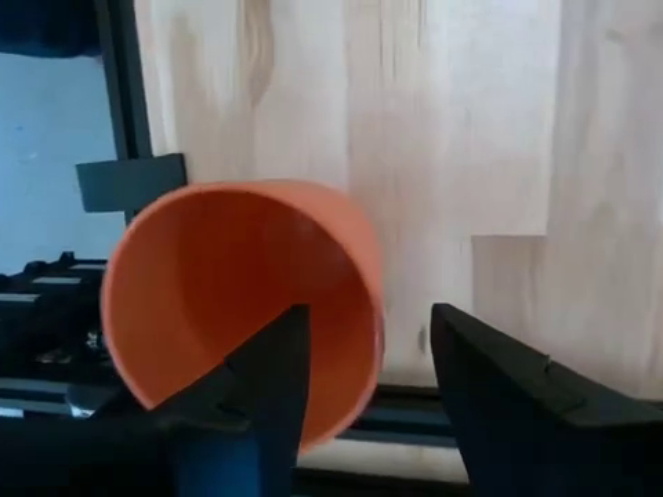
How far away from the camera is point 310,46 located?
18.9 cm

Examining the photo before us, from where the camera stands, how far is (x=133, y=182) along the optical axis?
8.59 inches

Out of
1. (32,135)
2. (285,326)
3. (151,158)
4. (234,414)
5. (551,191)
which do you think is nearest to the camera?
(234,414)

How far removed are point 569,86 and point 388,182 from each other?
0.263ft

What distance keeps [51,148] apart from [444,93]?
891mm

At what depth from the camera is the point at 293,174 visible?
20.5 cm

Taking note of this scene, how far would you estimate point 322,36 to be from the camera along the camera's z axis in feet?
0.61

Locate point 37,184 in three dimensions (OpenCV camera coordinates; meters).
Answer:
(-0.579, -0.127, 0.879)

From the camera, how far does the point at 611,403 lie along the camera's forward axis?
0.06 meters

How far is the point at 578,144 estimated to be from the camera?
180 millimetres

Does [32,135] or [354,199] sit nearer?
[354,199]

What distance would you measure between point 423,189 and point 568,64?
0.07 meters

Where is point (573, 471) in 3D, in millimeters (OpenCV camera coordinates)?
(30, 28, 55)

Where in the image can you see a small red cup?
(245, 291)

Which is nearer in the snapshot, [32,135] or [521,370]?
[521,370]

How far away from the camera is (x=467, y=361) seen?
0.275ft

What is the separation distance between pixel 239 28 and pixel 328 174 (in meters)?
0.07

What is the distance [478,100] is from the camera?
182 mm
